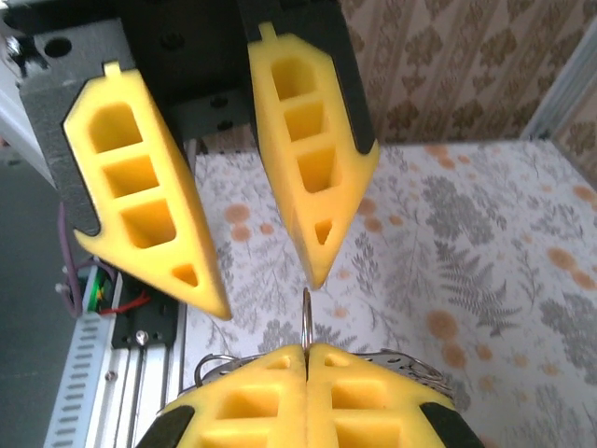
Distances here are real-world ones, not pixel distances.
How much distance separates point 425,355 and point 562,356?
0.568 ft

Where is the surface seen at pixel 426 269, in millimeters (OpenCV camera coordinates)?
(179, 65, 520)

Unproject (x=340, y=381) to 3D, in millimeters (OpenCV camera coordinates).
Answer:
(8, 31, 72)

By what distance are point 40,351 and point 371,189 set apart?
508 millimetres

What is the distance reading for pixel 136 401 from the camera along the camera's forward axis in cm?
38.9

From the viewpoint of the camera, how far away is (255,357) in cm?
42.0

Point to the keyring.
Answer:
(306, 317)

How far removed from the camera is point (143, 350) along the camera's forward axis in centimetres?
42.3

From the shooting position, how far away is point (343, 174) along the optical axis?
93 millimetres

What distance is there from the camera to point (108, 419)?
37.6 centimetres

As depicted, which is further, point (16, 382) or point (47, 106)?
point (16, 382)

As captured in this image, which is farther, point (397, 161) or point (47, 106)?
point (397, 161)

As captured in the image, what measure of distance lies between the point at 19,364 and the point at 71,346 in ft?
0.176

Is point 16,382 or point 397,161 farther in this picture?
point 397,161

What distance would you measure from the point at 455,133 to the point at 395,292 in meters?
0.463

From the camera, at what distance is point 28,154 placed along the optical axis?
1.081ft

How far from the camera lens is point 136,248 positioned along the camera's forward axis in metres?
0.085

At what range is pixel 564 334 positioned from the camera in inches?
18.33
